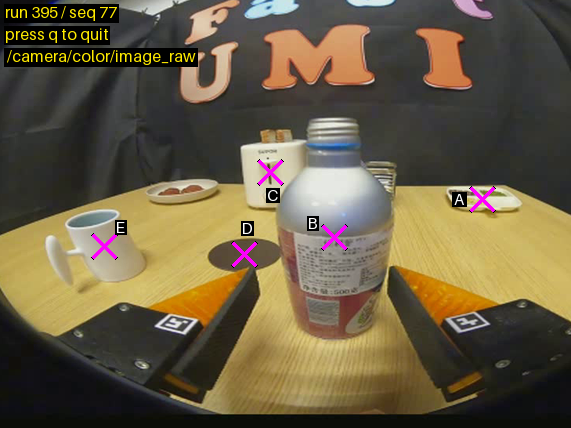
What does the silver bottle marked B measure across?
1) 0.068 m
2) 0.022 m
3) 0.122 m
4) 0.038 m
1)
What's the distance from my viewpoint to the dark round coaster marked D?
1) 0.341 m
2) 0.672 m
1)
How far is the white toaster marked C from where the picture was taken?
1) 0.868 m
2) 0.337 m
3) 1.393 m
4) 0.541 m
4)
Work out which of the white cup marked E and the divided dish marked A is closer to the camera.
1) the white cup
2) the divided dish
1)
